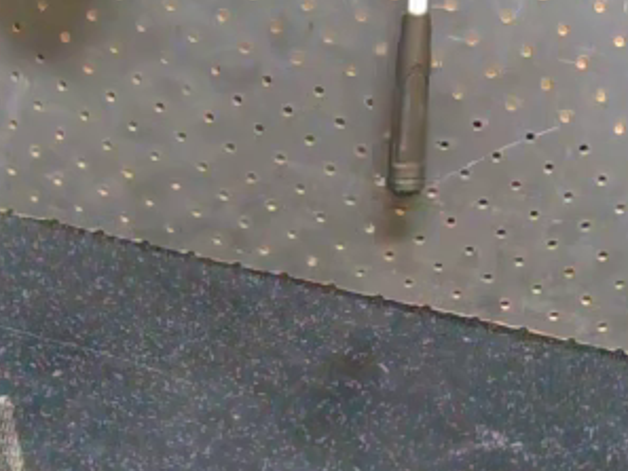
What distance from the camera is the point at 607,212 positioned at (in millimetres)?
345

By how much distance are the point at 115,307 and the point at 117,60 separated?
126mm

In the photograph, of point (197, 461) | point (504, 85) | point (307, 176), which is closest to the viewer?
point (197, 461)

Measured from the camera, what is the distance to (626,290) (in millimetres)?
360

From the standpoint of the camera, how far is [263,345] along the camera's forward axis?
0.342 metres

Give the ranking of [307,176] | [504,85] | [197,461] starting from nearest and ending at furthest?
1. [197,461]
2. [504,85]
3. [307,176]

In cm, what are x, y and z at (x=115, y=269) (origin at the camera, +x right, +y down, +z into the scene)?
(-10.4, 1.7, 36.9)

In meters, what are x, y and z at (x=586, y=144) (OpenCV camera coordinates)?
(0.134, -0.045, 0.333)

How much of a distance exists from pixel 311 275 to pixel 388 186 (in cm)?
6.7

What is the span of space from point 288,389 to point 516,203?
0.147m

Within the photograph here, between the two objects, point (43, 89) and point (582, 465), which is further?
point (43, 89)

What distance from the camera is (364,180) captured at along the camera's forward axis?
0.359m

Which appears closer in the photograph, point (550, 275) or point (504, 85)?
point (504, 85)

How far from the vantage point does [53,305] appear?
13.41 inches

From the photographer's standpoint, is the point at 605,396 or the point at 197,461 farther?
the point at 605,396

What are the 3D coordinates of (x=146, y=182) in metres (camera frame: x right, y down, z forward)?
(-0.091, -0.029, 0.380)

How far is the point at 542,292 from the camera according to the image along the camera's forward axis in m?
0.368

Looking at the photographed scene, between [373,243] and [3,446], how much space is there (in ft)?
0.941

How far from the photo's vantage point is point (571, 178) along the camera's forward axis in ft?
1.118

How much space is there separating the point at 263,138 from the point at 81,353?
0.136 metres

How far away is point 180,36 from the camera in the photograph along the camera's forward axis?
0.345 meters

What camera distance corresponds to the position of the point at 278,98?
34.9cm

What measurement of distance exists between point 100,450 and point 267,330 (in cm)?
9.9
